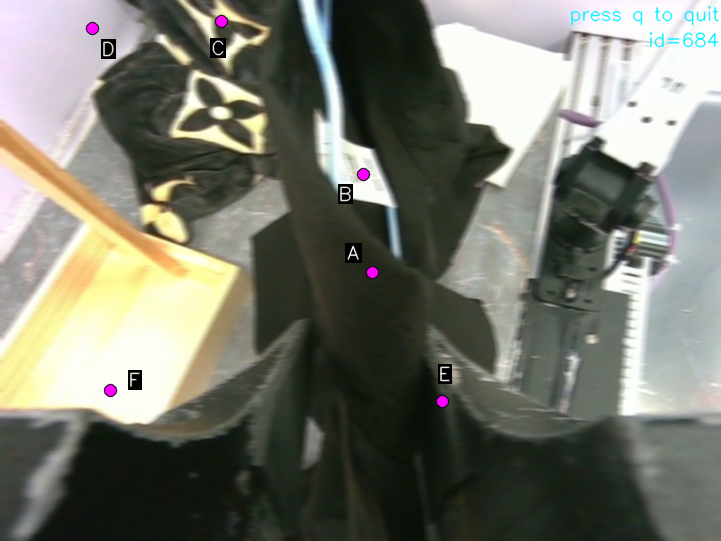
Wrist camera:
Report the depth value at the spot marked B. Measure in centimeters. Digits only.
14.6
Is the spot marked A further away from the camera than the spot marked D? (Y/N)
N
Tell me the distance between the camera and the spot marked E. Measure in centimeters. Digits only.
8.5
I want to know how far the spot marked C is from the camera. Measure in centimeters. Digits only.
56.9
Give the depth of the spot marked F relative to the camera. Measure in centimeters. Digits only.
51.8
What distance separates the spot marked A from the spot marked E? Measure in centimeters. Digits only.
3.3
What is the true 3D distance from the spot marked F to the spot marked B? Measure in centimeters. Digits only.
51.2
